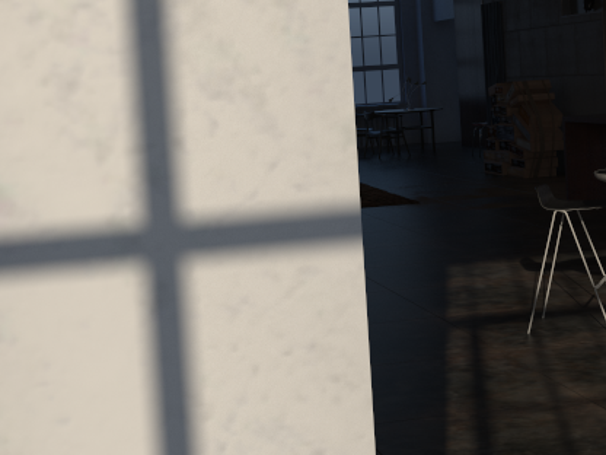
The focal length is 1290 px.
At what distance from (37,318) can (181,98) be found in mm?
255

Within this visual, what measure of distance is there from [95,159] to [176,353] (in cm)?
21

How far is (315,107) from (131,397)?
34 cm

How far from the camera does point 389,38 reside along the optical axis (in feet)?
87.8

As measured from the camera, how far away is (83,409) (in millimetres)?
1279

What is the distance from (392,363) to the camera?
695 cm

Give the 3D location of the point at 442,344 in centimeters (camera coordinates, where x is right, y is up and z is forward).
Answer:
(78, -65, 734)

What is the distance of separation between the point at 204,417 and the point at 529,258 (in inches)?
361

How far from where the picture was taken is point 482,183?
55.8ft

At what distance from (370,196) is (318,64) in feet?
48.2

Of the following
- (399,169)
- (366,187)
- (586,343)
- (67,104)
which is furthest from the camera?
(399,169)

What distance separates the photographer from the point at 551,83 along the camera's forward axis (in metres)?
18.0

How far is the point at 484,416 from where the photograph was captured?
19.1 feet

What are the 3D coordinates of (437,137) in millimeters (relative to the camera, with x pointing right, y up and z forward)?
(2788, 1861, 26665)

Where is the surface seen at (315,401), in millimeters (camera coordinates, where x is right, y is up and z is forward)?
(13, -175, 1326)

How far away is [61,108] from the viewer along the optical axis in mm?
1244

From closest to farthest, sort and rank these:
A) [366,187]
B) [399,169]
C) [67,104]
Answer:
[67,104], [366,187], [399,169]

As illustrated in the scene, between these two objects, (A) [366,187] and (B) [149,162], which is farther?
(A) [366,187]

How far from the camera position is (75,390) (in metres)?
1.28

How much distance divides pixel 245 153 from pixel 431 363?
5716 mm

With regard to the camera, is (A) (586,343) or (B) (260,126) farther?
(A) (586,343)

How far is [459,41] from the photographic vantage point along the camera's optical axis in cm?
2476
